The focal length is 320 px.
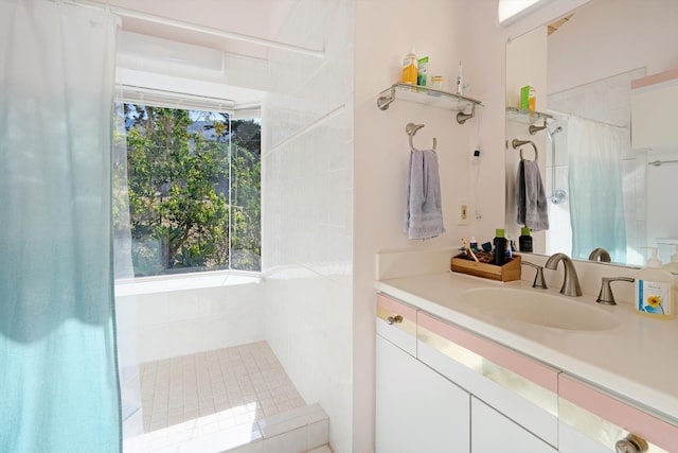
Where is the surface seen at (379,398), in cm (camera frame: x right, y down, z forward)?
(18, 75, 139)

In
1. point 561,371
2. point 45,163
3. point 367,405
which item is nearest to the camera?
point 561,371

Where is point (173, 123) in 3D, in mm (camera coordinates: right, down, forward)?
(-1502, -931, 2889)

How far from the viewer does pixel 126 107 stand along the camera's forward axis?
106 inches

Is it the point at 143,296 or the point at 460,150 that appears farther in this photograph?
the point at 143,296

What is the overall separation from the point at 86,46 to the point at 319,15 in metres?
1.10

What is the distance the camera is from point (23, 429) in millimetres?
1142

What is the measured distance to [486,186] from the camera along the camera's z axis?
1574 millimetres

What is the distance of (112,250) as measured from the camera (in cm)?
126

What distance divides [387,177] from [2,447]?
175cm

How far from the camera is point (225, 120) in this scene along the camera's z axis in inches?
122

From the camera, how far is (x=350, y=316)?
1420 millimetres

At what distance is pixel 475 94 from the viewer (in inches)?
64.7

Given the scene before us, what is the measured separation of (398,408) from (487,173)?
114 cm

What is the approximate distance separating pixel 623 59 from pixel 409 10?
864mm

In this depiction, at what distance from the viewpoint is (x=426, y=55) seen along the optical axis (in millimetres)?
1515

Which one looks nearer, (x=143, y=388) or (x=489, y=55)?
(x=489, y=55)

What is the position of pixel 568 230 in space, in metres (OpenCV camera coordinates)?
(0.93, 0.02, 1.29)

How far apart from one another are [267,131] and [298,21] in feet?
3.37

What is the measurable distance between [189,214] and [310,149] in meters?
1.72

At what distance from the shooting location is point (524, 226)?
4.78 feet

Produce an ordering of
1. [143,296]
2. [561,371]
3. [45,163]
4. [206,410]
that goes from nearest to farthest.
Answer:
[561,371]
[45,163]
[206,410]
[143,296]

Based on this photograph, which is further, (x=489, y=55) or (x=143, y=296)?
(x=143, y=296)
